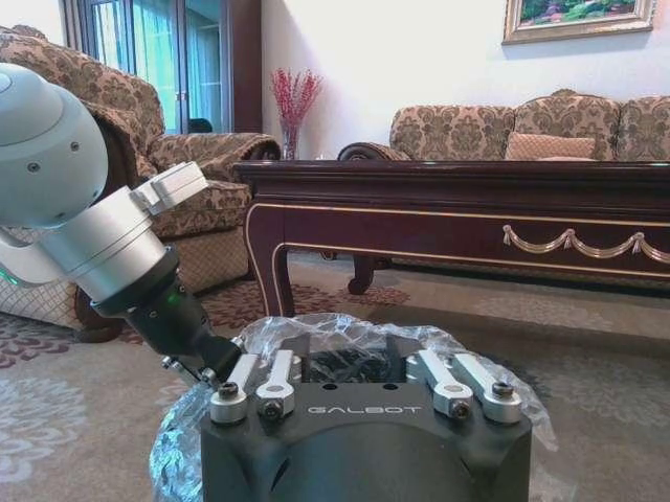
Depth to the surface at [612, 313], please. 153.3 centimetres.
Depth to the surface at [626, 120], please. 222.4 centimetres.
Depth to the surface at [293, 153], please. 315.9 centimetres.
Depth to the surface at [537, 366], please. 107.1 centimetres.
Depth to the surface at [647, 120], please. 216.6 centimetres.
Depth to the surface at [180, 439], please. 23.6 centimetres.
